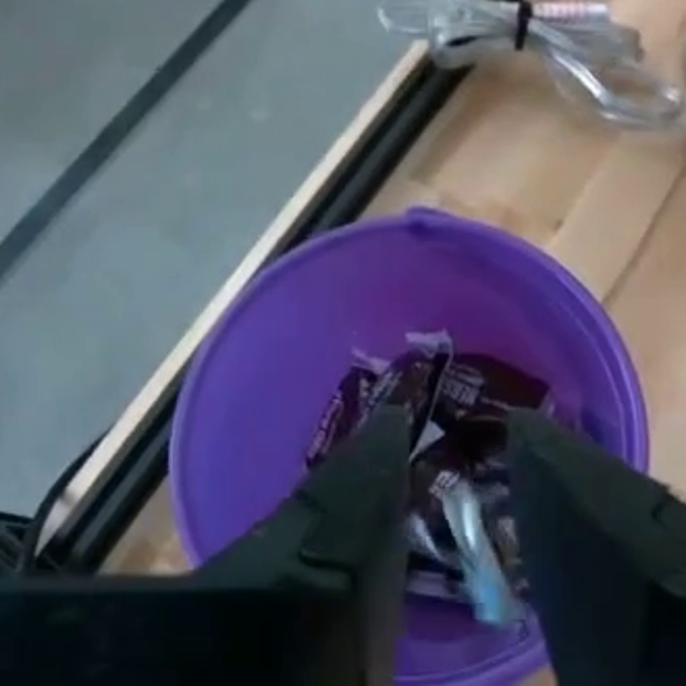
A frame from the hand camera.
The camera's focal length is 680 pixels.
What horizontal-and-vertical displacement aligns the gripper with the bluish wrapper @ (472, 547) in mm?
Right 17 mm / down 107 mm.
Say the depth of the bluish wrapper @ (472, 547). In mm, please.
245 mm.
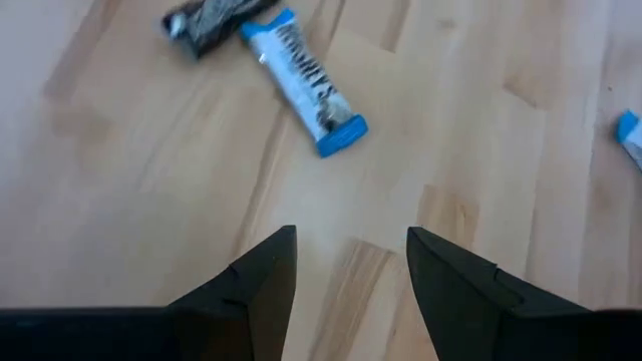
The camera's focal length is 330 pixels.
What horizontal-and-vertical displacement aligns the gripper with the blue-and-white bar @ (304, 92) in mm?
Left 21 mm / up 41 mm.
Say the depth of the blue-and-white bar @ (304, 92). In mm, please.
185 mm.
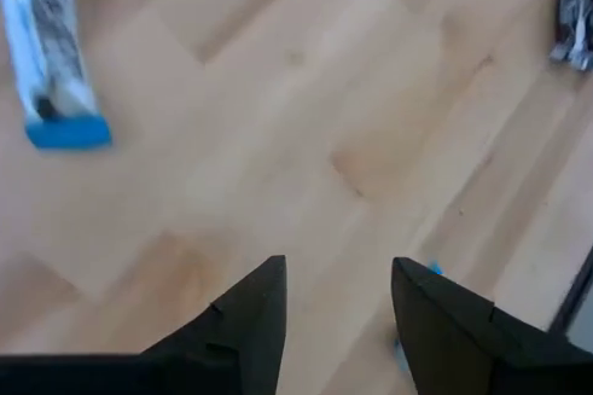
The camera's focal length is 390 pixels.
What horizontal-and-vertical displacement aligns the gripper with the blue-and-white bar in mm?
Left 124 mm / up 59 mm.
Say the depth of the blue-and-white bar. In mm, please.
174 mm.
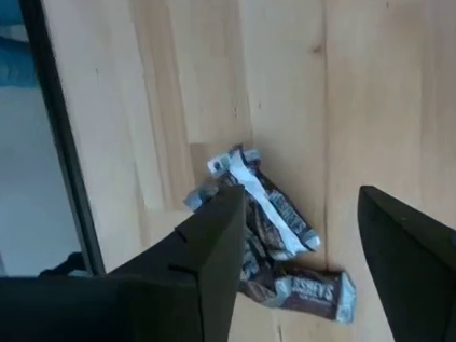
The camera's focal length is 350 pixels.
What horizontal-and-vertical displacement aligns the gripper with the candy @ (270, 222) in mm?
Left 15 mm / down 51 mm.
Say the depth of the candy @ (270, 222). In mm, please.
191 mm.
